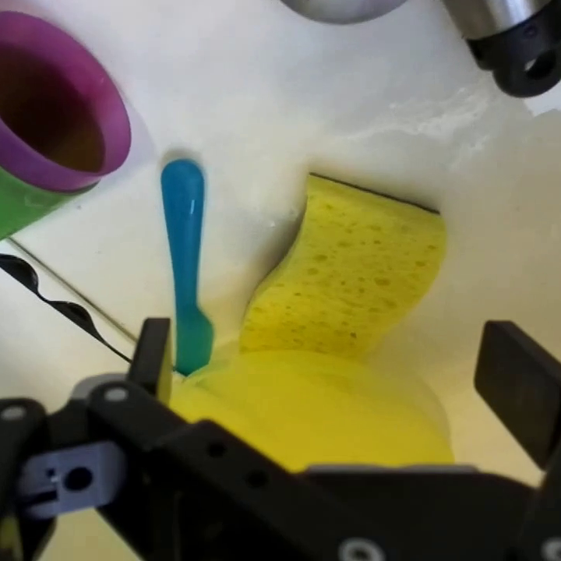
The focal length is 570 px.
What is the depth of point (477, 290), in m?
0.304
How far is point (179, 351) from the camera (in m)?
0.358
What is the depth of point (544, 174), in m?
0.265
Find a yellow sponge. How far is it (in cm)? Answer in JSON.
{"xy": [354, 275], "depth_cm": 28.5}
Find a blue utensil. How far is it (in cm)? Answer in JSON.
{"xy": [181, 172], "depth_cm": 28.6}
